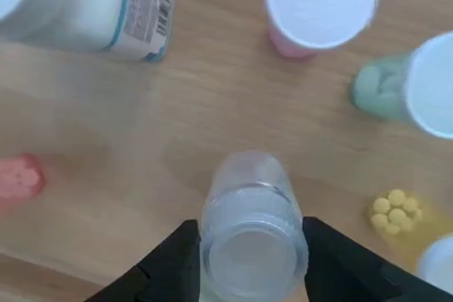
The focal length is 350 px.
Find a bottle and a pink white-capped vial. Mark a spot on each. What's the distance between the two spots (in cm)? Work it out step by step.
Bottle: at (90, 15), depth ≈ 8.8 cm
Pink white-capped vial: at (321, 9), depth ≈ 8.3 cm
Offset across the image ≈ 5.7 cm
Depth offset = 8.8 - 8.3 = 0.5 cm
Straight-line distance = sqrt(offset across the image^2 + depth offset^2) = sqrt(5.7^2 + 0.5^2) = 5.7 cm
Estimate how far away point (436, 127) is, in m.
0.086
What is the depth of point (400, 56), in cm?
13.1
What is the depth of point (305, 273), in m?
0.093
